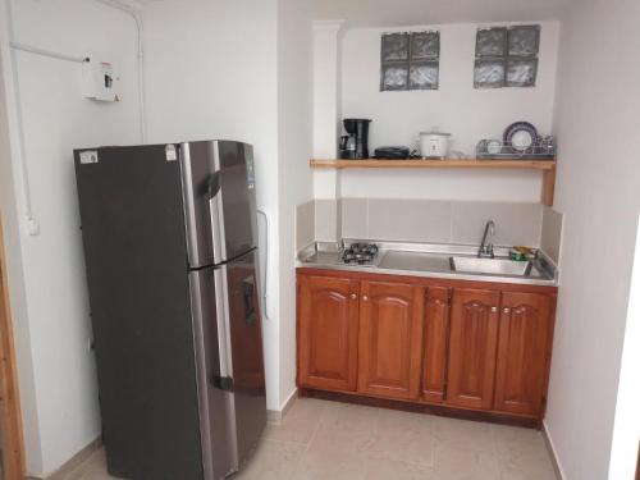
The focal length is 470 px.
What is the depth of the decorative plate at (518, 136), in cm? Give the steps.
Opposite edges: (502, 136), (538, 136)
Physical size ≈ 21.8 cm
Apparent size = 538 - 502 = 36 px
Distance from the camera = focal length · physical size / apparent size = 470 · 21.8 / 36 = 284.6 cm
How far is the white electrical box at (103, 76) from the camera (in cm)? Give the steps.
Opposite edges: (100, 58), (100, 101)
Physical size ≈ 20.6 cm
Apparent size = 101 - 58 = 43 px
Distance from the camera = focal length · physical size / apparent size = 470 · 20.6 / 43 = 225.2 cm
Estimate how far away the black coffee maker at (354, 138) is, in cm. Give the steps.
Opposite edges: (356, 118), (356, 159)
Physical size ≈ 26.0 cm
Apparent size = 159 - 118 = 41 px
Distance from the camera = focal length · physical size / apparent size = 470 · 26.0 / 41 = 298.0 cm
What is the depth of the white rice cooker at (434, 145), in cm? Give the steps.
Opposite edges: (419, 144), (449, 144)
Physical size ≈ 18.6 cm
Apparent size = 449 - 419 = 30 px
Distance from the camera = focal length · physical size / apparent size = 470 · 18.6 / 30 = 291.4 cm
